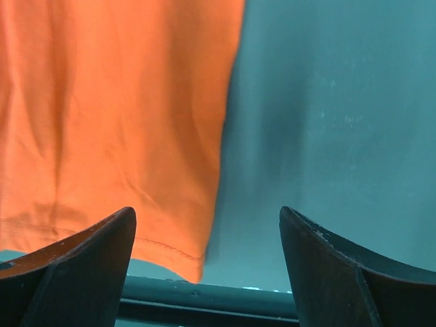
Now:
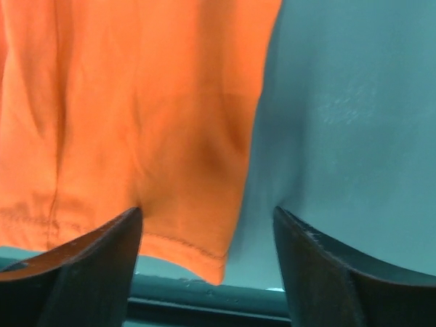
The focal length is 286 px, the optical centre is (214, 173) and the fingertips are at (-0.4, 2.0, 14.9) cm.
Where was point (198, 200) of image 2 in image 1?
[177, 209]
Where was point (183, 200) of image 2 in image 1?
[163, 209]
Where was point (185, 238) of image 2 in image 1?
[167, 242]
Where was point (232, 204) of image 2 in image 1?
[206, 211]
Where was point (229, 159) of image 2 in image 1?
[202, 173]
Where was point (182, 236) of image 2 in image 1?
[164, 240]
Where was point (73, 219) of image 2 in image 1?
[69, 226]
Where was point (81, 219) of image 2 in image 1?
[77, 226]
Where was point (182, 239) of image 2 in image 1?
[164, 243]
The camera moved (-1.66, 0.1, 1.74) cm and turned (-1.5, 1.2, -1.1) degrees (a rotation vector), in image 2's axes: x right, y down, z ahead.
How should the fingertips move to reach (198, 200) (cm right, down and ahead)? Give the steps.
Match in image 1: (177, 209)
Lens distortion: small
Without the rotation = (177, 209) rotated by (1.5, -1.2, 1.1) degrees = (170, 201)
Disparity in x = 170 - 198 = -28 px
Pixels from centre = 170 - 214 = -44 px
Depth = (focal length * move right - pixels from centre * move ahead) / disparity = (286 * (-1.66) - (-44) * 1.74) / (-28) = (-474.76 - (-76.56)) / (-28) = -398.2 / (-28) = 14.2 cm
Right of the camera = (x - centre x) * depth / focal length = (198 - 214) * 14.2 / 286 = -0.8 cm
Down from the camera = (y - centre y) * depth / focal length = (200 - 173) * 14.2 / 286 = 1.3 cm
Offset = (right, down, depth) - fingertips = (-0.8, 1.3, 14.2) - (-0.4, 2.0, 14.9) = (-0.4, -0.7, -0.7) cm
Between the fingers? yes
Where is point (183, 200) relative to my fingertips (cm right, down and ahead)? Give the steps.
Match in image 1: (163, 209)
Lens distortion: small
Without the rotation = (163, 209) rotated by (1.5, -1.2, 1.1) degrees = (156, 201)
Disparity in x = 156 - 183 = -27 px
Pixels from centre = 156 - 214 = -58 px
Depth = (focal length * move right - pixels from centre * move ahead) / disparity = (286 * (-1.66) - (-58) * 1.74) / (-27) = (-474.76 - (-100.92)) / (-27) = -373.84 / (-27) = 13.8 cm
Right of the camera = (x - centre x) * depth / focal length = (183 - 214) * 13.8 / 286 = -1.5 cm
Down from the camera = (y - centre y) * depth / focal length = (200 - 173) * 13.8 / 286 = 1.3 cm
Offset = (right, down, depth) - fingertips = (-1.5, 1.3, 13.8) - (-0.4, 2.0, 14.9) = (-1.1, -0.7, -1.1) cm
Between the fingers? maybe
